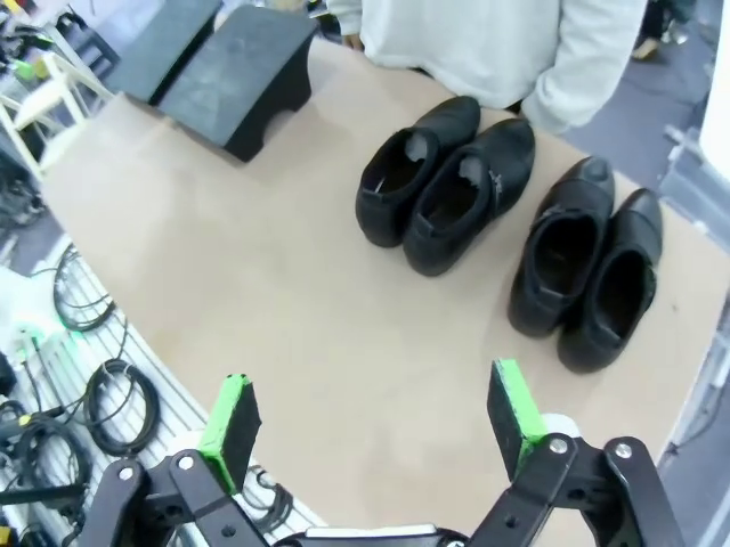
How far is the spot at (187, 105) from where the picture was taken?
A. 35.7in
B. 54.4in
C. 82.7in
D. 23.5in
D
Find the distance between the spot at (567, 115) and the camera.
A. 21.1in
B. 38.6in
A
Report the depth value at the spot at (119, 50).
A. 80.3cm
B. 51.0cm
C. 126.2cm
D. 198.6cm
D
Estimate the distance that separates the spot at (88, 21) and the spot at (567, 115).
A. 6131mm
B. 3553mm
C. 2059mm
B
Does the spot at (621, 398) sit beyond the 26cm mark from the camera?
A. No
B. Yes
B
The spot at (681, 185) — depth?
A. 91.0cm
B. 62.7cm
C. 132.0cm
C
